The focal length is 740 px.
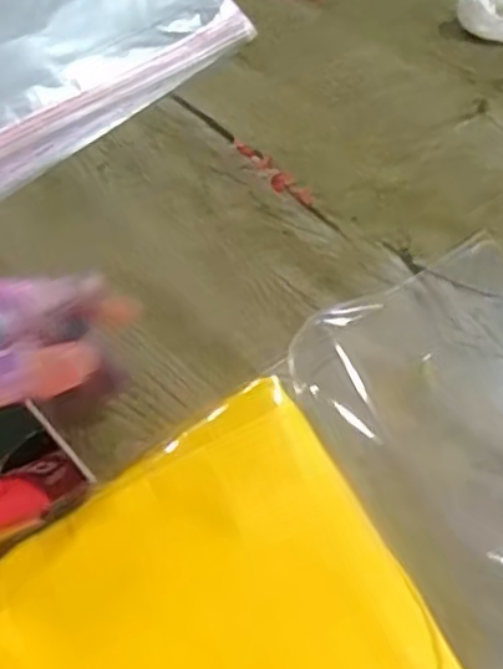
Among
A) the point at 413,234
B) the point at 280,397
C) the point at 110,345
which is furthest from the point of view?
the point at 413,234

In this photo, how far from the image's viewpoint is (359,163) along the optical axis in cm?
50.9

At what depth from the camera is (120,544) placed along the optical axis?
327 mm

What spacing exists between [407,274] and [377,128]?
11.7 cm

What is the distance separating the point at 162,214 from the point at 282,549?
23.9 centimetres

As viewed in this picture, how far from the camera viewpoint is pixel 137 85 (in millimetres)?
529

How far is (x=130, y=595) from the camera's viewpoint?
0.323 m

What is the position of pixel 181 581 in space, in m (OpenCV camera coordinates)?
(-0.031, 0.101, 0.326)

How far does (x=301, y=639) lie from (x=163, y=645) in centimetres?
5.6

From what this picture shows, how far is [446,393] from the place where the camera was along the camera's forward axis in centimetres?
43.0

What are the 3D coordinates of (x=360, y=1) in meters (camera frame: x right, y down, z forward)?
(0.086, -0.262, 0.569)

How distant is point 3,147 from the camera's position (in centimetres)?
50.3

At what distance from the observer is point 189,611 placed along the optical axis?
0.324m

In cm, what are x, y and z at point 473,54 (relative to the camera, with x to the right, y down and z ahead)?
(16.4, -20.9, 55.0)

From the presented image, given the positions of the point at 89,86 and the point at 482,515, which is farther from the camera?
the point at 89,86

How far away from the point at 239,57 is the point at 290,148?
0.091 m

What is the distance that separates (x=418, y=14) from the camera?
566 millimetres

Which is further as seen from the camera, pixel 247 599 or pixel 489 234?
pixel 489 234

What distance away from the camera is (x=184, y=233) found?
48.0 centimetres

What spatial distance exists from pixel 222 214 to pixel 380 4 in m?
0.230

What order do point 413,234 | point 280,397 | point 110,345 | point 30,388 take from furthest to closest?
point 413,234 → point 110,345 → point 280,397 → point 30,388

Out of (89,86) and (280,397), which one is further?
(89,86)

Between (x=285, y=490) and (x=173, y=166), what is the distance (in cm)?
25.4
